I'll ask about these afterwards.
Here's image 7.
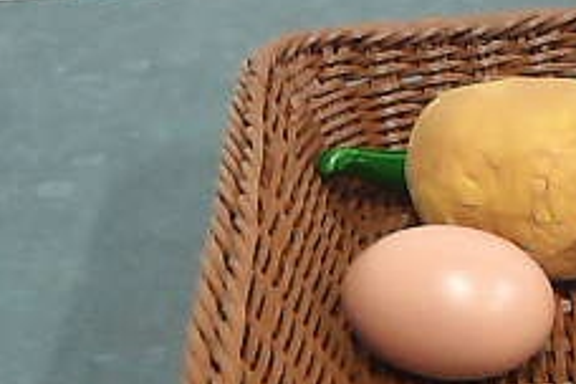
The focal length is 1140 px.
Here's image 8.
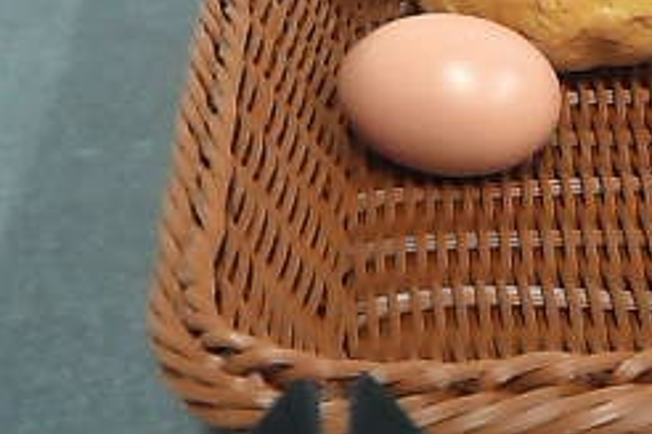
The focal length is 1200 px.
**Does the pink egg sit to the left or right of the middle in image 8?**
right

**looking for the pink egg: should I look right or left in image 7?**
right

